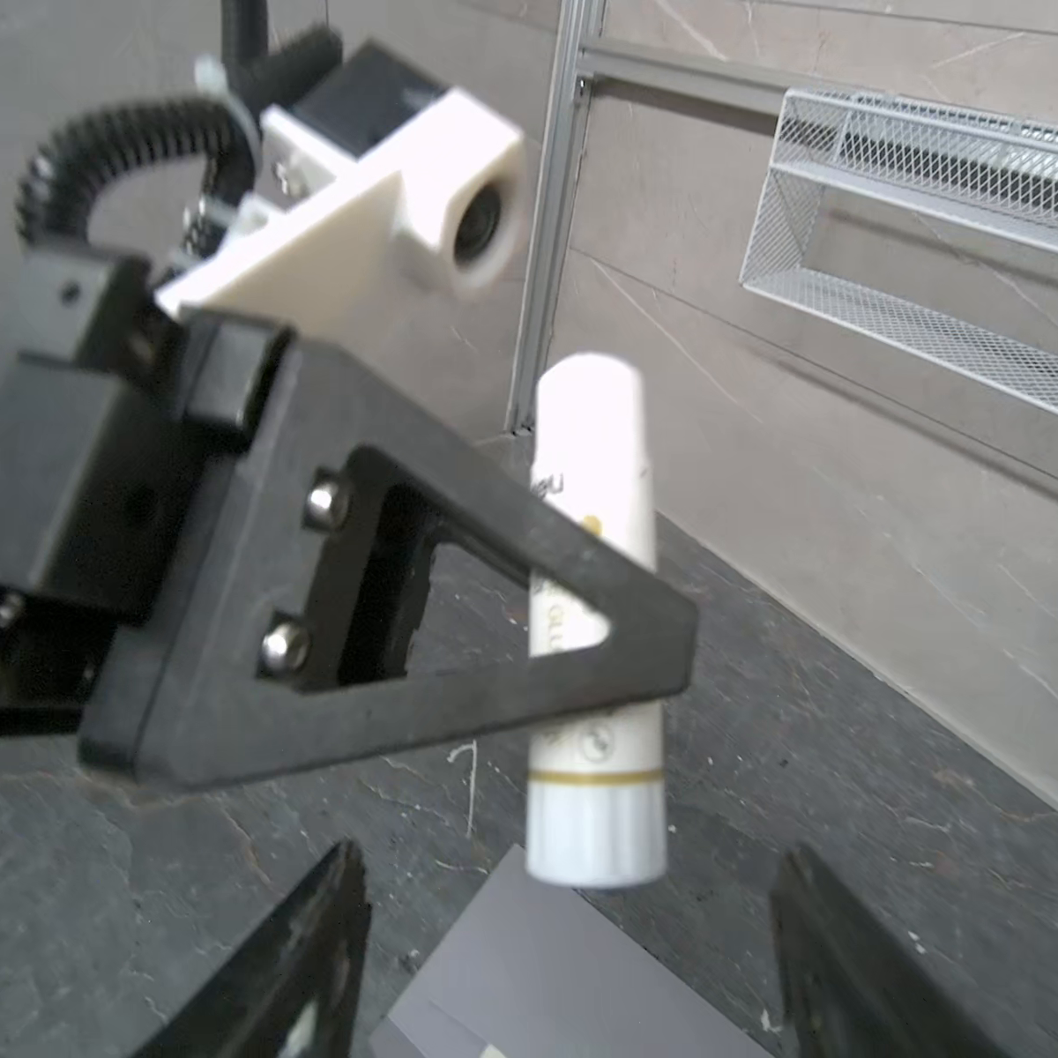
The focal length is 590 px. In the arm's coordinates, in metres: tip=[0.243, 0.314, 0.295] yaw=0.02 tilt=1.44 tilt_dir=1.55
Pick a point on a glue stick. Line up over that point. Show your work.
Glue stick: pixel (595, 442)
Going straight down, the gripper lands at: (565, 875)
Gap right in the image ≈ -0.005 m (measured parallel to the ground, though from here the point appears right of the landing spot)
Gap up in the image ≈ 0.055 m
Image right, in the arm's axes = (cos(yaw), sin(yaw)) = (cos(0.02), sin(0.02)) = (1.000, 0.020)
Image up, in the arm's axes = (-sin(yaw), cos(yaw)) = (-0.020, 1.000)
Move = gap right × image right + gap up × image up = -0.005 × (1.000, 0.020) + 0.055 × (-0.020, 1.000) = (-0.006, 0.055) m
Target = tip + move = (0.243, 0.314) + (-0.006, 0.055) = (0.237, 0.369) m
Length of the move = √((-0.006)² + 0.055²) = 0.055 m
Lined up already (within 0.02 m)? 0.055 ≥ 0.02, so no
